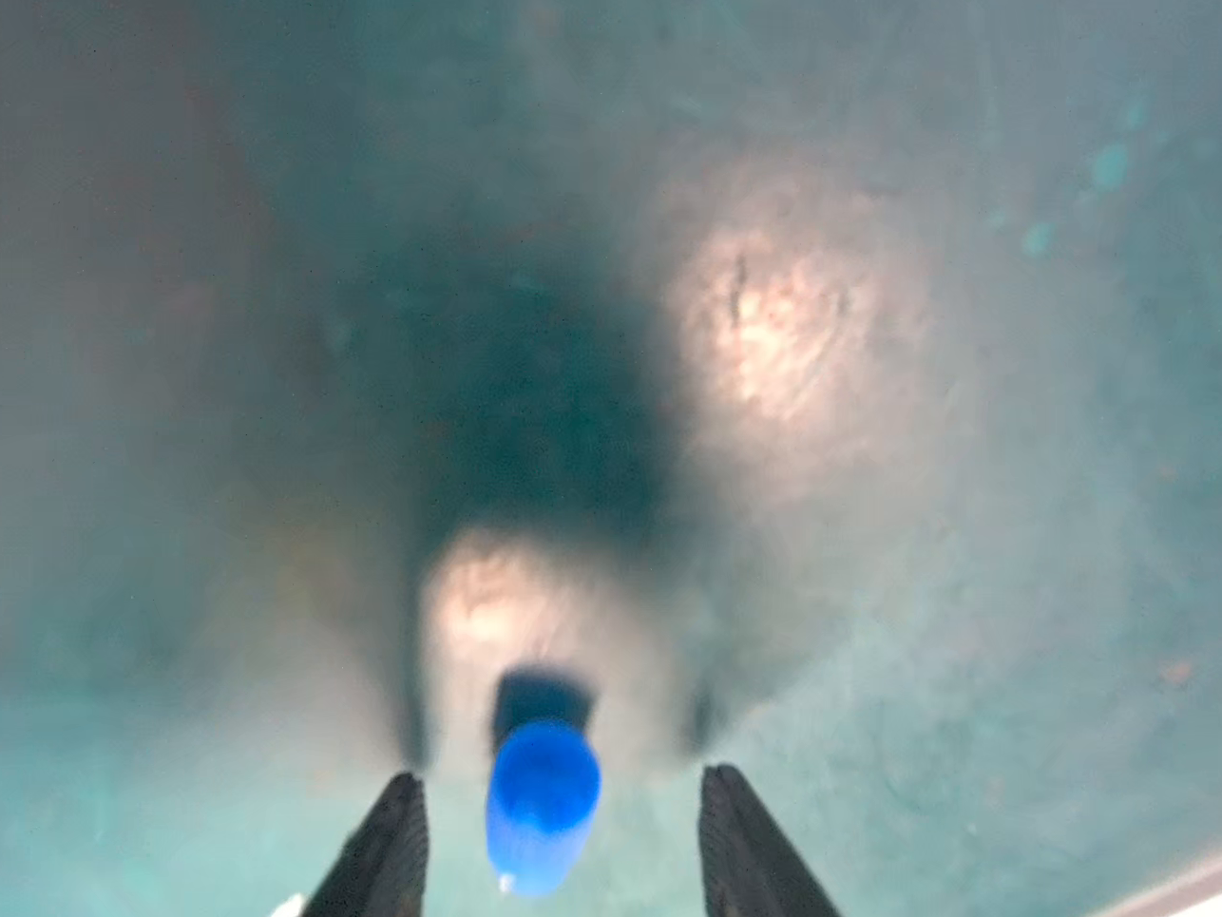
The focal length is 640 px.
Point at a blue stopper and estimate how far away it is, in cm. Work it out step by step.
Position in the image: (545, 771)
Edges: (488, 797), (592, 818)
Span in the image = √((592 − 488)² + (818 − 797)²) = 106 px
Real span ≈ 1.5 cm
Distance = focal length × real span / span in the image = 640 × 1.5 / 106 = 9.1 cm
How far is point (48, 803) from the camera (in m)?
0.111
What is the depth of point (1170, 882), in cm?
13.1
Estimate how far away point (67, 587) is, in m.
0.090
